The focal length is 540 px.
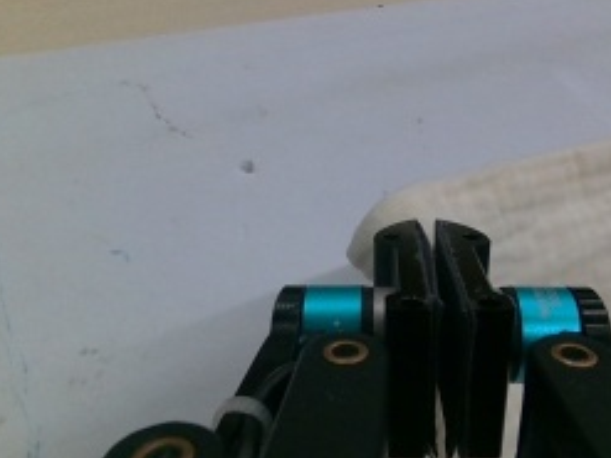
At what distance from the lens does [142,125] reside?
8.82 inches

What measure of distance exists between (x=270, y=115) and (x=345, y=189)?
0.165 ft

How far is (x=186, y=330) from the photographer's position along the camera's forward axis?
17.1cm

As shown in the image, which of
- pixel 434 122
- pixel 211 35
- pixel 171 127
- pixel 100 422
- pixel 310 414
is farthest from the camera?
pixel 211 35

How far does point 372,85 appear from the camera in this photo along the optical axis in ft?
0.85

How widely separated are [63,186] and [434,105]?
0.16 metres

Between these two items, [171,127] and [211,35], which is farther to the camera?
[211,35]

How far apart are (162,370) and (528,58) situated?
25.5 centimetres

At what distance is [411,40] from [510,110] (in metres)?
0.07

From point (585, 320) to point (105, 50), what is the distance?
23.6 centimetres

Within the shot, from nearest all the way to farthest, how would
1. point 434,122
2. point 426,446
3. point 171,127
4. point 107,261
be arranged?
point 426,446 < point 107,261 < point 171,127 < point 434,122

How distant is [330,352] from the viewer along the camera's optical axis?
0.07m

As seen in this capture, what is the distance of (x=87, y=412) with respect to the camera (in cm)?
15.3

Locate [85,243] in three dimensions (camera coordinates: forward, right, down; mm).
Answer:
(187, -71, 5)

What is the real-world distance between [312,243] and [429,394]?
119 millimetres

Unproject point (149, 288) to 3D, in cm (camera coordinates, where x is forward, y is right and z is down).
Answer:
(17.9, -4.9, 1.9)

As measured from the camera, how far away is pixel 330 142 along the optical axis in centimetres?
23.1

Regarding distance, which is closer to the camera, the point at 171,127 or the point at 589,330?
the point at 589,330

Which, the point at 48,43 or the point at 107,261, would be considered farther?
the point at 48,43

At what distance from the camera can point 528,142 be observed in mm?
246

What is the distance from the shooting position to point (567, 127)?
10.17 inches

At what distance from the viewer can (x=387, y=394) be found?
61mm

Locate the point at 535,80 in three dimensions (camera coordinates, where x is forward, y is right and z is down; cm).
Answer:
(28.1, 12.5, -8.1)
